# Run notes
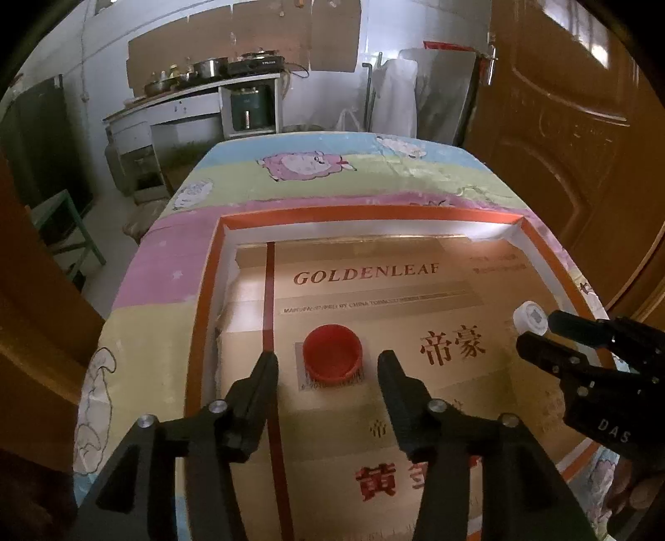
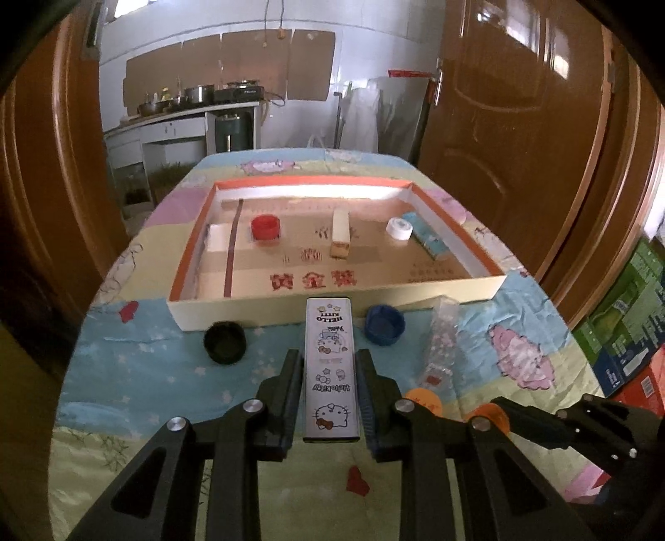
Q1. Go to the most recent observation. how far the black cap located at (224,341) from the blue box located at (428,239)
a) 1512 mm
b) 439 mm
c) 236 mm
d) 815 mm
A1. c

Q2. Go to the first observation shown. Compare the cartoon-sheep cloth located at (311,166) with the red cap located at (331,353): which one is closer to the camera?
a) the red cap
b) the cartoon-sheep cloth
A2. a

